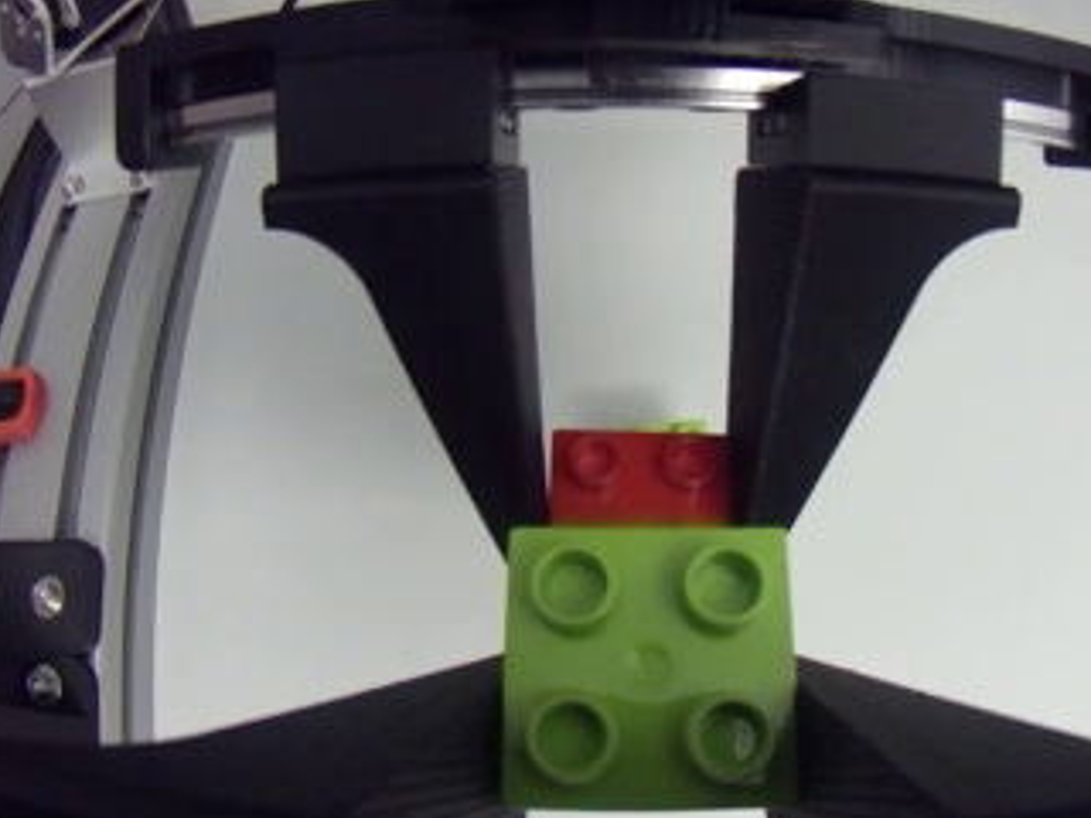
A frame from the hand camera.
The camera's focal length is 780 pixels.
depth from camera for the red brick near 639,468 13.3 cm
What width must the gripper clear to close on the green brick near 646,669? 3.2 cm
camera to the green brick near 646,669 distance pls 8.2 cm
